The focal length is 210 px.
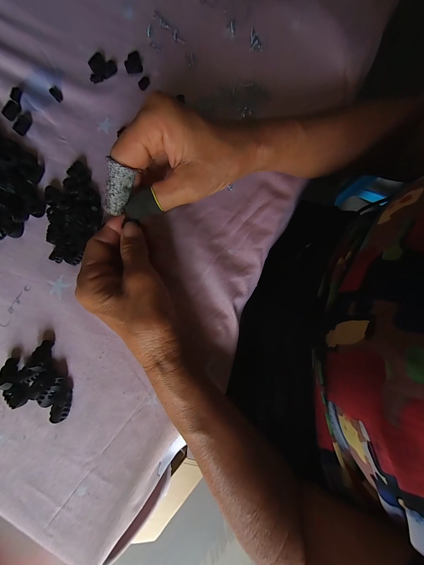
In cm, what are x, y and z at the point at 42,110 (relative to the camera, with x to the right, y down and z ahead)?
(-22.0, -22.3, 27.1)

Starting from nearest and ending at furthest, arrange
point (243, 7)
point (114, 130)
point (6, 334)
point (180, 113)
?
point (180, 113) → point (6, 334) → point (114, 130) → point (243, 7)

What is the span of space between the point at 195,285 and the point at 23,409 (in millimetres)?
210

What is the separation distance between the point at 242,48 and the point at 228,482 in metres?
0.499

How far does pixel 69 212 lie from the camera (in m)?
0.240

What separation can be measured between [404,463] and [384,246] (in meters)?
0.131

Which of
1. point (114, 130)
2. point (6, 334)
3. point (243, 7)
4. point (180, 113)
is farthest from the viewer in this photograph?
point (243, 7)

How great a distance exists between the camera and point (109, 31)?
0.963 feet

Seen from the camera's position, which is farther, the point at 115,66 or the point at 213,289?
the point at 115,66

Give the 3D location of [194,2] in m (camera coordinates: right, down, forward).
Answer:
(-0.025, -0.396, 0.295)

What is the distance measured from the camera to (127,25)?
294 mm

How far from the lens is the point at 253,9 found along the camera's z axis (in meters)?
0.292

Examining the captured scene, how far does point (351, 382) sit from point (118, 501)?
0.229 meters

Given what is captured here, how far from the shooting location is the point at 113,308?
0.517 feet

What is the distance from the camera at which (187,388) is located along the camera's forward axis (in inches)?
6.39

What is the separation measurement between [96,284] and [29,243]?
0.150 m

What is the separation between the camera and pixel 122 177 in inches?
6.47

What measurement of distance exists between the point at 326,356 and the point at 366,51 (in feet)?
1.368

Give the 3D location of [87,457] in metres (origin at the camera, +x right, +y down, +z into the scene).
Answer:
(-0.118, 0.166, 0.199)

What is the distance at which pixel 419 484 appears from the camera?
10.1cm

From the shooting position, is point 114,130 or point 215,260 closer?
point 215,260

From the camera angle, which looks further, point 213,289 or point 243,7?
point 243,7

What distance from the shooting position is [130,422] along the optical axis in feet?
0.673
